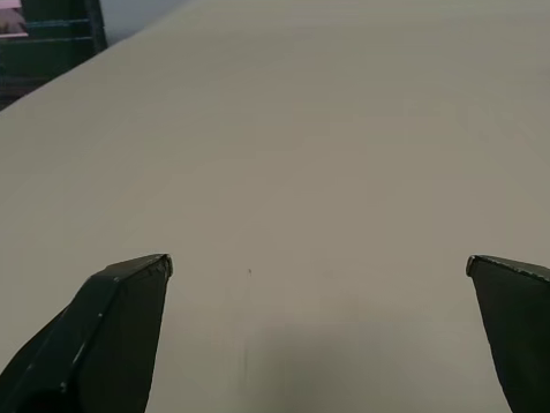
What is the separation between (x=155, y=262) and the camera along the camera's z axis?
0.092 meters

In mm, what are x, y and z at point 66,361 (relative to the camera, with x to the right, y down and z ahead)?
(-28, 21, 60)

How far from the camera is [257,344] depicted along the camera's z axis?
15.0 centimetres

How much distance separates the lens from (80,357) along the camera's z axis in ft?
0.200

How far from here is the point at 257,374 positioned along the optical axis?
0.140m

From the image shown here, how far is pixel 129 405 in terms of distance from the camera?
7.5 cm

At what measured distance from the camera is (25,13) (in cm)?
75.6

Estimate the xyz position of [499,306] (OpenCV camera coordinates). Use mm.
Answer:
(45, 20, 89)

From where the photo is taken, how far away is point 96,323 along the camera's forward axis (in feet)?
0.215

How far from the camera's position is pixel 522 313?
8.0 centimetres

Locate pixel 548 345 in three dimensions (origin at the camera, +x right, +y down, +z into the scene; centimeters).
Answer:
(4.5, 2.3, 7.2)

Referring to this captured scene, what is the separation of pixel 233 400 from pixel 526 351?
0.281ft

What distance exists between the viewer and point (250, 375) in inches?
5.51
